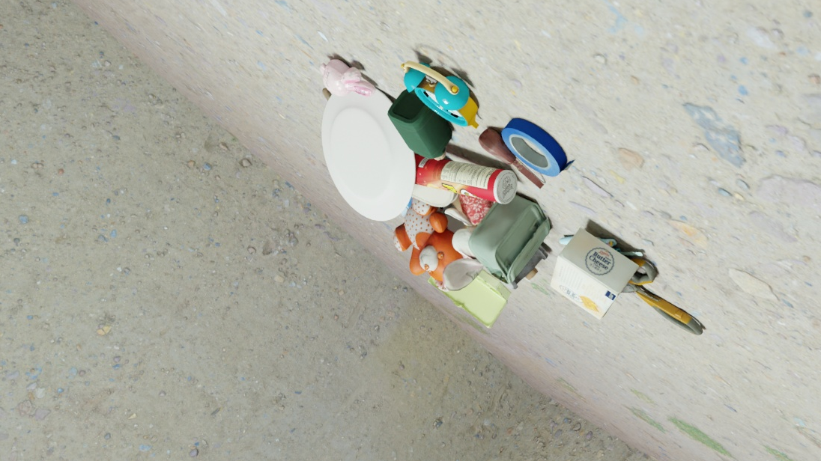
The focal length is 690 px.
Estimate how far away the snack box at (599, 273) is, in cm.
107.5
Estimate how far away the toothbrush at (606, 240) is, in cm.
107.2
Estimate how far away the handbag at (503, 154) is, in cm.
96.0
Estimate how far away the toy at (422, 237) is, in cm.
130.1
